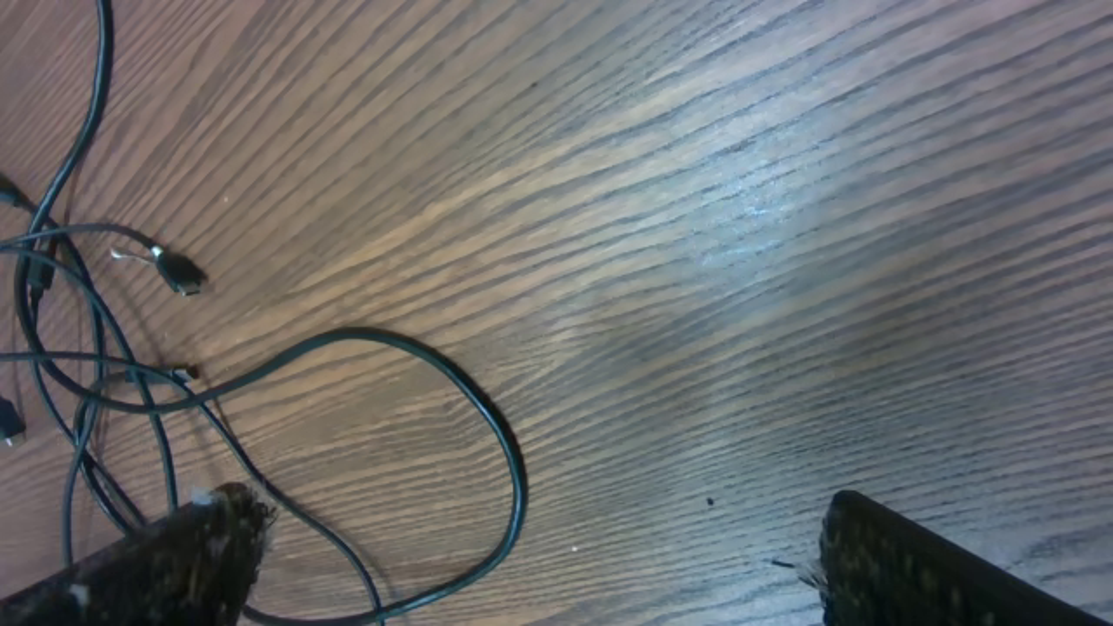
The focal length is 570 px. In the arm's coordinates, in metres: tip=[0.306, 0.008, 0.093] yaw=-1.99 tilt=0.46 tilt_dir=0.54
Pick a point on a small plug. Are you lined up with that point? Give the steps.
Small plug: at (183, 275)
Spot straight below the gripper: (670, 367)
Gap right in the picture ≈ -0.240 m
Gap up in the picture ≈ 0.020 m
Picture right, in the arm's axes = (cos(yaw), sin(yaw)) = (cos(-1.99), sin(-1.99)) = (-0.407, -0.913)
Picture up, in the arm's axes = (-sin(yaw), cos(yaw)) = (0.913, -0.407)
Move = gap right * picture right + gap up * picture up = -0.240 * (-0.407, -0.913) + 0.020 * (0.913, -0.407) = (0.116, 0.211) m
New position = tip + move = (0.306, 0.008) + (0.116, 0.211) = (0.422, 0.219) m
Length of the move = sqrt(0.116^2 + 0.211^2) = 0.241 m
Lined up (within 0.02 m)? 0.241 >= 0.02, so no
